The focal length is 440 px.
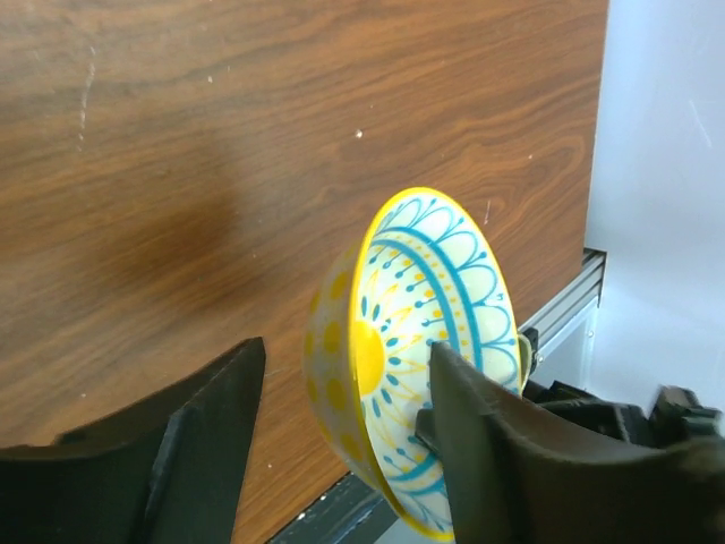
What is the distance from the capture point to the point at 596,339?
2.427 ft

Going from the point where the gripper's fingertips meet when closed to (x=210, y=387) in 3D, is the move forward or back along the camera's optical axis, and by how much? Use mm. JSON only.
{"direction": "back", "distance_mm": 50}

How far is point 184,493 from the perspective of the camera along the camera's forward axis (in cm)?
8.3

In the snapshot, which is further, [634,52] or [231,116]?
[634,52]

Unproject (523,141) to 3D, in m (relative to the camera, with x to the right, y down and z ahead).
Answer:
(0.153, -0.133, 0.436)

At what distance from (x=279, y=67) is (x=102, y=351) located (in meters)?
0.18

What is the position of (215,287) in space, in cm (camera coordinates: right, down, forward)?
(-9.1, 0.7, 26.0)

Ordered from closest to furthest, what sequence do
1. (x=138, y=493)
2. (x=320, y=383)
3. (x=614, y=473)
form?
(x=614, y=473) < (x=138, y=493) < (x=320, y=383)

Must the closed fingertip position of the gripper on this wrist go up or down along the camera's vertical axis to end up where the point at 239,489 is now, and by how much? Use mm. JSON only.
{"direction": "down", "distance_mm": 34}

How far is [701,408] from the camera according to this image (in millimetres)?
150

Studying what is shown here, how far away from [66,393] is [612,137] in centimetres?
64.7

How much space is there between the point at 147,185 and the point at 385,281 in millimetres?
129

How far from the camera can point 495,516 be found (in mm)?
77

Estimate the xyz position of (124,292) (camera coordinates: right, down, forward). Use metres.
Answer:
(-0.127, 0.009, 0.227)

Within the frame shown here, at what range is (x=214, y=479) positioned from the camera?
3.90 inches

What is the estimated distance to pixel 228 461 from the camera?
110 mm

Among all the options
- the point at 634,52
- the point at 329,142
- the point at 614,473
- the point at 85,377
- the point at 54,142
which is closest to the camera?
the point at 614,473

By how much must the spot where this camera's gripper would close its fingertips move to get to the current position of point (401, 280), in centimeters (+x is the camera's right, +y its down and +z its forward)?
(2.2, -2.2, 5.1)

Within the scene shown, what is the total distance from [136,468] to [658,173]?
66.3 cm

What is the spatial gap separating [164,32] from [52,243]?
4.36 inches

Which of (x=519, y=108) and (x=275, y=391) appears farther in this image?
(x=519, y=108)

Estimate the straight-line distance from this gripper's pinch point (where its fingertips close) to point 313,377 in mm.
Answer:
17

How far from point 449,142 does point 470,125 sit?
3.0cm

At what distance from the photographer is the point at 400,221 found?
0.549 ft

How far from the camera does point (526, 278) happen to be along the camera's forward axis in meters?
0.53

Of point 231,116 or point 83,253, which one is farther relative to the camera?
point 231,116

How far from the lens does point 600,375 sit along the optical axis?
0.76 m
